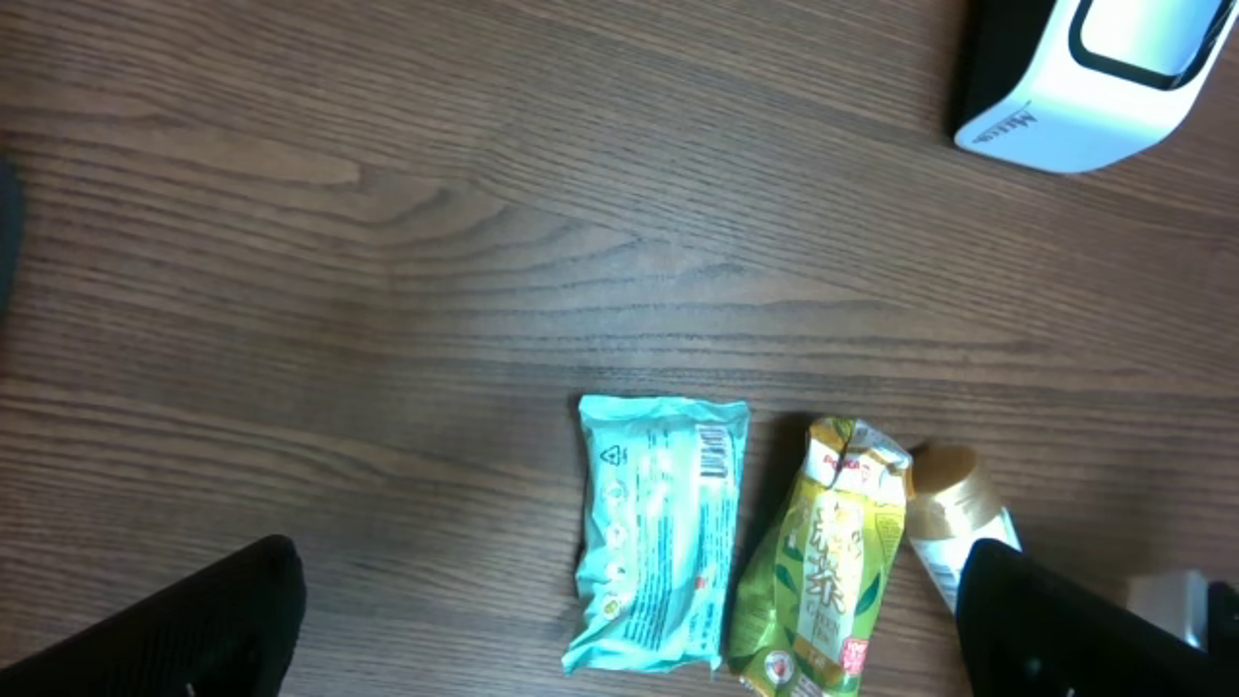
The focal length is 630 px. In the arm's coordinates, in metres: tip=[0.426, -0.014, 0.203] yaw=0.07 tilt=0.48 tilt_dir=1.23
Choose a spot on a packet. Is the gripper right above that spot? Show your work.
Packet: pixel (664, 442)
Where the gripper would land: (531, 415)
Gap right in the image ≈ 0.059 m
Gap up in the image ≈ -0.010 m
Image right, in the arm's axes = (cos(yaw), sin(yaw)) = (cos(0.07), sin(0.07)) = (0.998, 0.070)
Image up, in the arm's axes = (-sin(yaw), cos(yaw)) = (-0.070, 0.998)
Move = gap right · image right + gap up · image up = 0.059 · (0.998, 0.070) + (-0.010) · (-0.070, 0.998) = (0.060, -0.006) m
Target = tip + move = (0.426, -0.014) + (0.060, -0.006) = (0.486, -0.020) m
Distance to move = √(0.060² + (-0.006)²) = 0.060 m
Lined up (within 0.02 m)? 0.060 ≥ 0.02, so no
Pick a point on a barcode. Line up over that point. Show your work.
Barcode: pixel (711, 434)
Where the gripper would land: (531, 415)
Gap right in the image ≈ 0.083 m
Gap up in the image ≈ -0.008 m
Image right, in the arm's axes = (cos(yaw), sin(yaw)) = (cos(0.07), sin(0.07)) = (0.998, 0.070)
Image up, in the arm's axes = (-sin(yaw), cos(yaw)) = (-0.070, 0.998)
Move = gap right · image right + gap up · image up = 0.083 · (0.998, 0.070) + (-0.008) · (-0.070, 0.998) = (0.083, -0.002) m
Target = tip + move = (0.426, -0.014) + (0.083, -0.002) = (0.509, -0.016) m
Distance to move = √(0.083² + (-0.002)²) = 0.083 m
Lined up already (within 0.02 m)? 0.083 ≥ 0.02, so no
